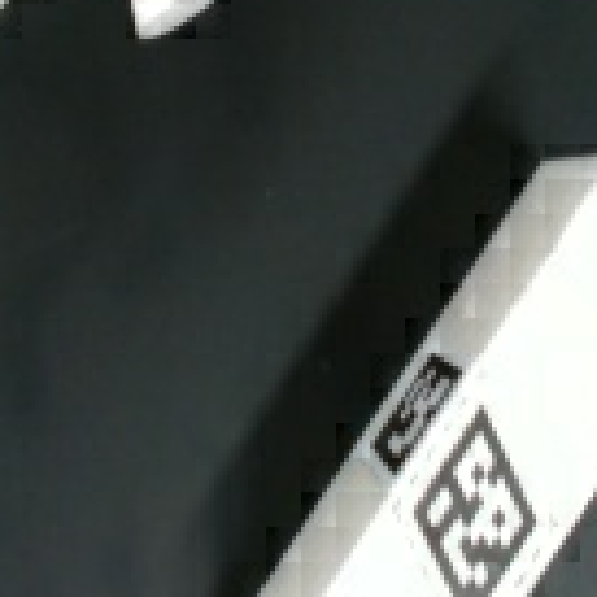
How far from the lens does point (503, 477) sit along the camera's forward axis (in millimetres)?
148

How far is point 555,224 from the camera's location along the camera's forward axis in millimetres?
153

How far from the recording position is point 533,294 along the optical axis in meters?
0.147

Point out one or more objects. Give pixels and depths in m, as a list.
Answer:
- lone leg [477, 455]: 0.147 m

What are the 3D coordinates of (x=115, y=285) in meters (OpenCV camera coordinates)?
(-0.044, -0.002, 0.163)

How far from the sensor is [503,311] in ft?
0.491

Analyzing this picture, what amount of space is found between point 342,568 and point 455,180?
0.066 m

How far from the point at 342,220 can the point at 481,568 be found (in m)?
0.057

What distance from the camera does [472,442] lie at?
147 mm

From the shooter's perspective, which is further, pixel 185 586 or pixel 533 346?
pixel 185 586

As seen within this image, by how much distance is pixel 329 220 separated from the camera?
0.171 meters

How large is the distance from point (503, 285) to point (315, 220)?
0.045 meters

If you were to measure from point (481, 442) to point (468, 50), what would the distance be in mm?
59

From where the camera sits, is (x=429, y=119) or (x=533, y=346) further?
(x=429, y=119)

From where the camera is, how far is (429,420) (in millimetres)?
149

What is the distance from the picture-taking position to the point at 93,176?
0.530 ft

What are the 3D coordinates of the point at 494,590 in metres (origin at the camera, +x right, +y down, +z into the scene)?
(0.042, 0.035, 0.148)

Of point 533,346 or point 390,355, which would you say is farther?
point 390,355
